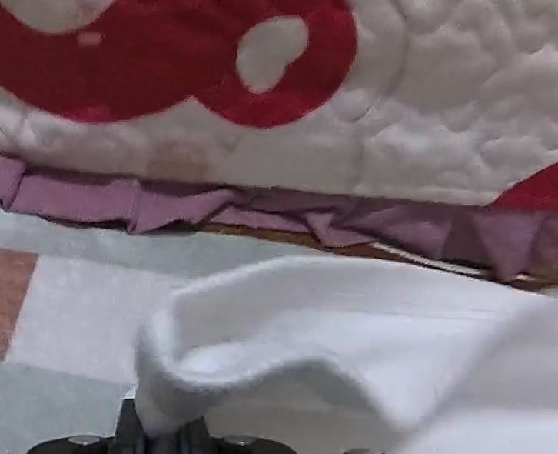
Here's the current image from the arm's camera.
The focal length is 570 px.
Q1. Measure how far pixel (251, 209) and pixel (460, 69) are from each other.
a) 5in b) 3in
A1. a) 5in

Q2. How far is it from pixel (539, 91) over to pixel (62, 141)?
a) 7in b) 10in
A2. b) 10in

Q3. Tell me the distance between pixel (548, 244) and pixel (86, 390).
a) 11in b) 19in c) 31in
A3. a) 11in

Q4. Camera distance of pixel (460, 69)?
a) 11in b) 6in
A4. a) 11in

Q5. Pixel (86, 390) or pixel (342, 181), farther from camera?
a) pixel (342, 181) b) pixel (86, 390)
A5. a) pixel (342, 181)

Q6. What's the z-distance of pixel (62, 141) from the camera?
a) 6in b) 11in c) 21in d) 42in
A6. b) 11in

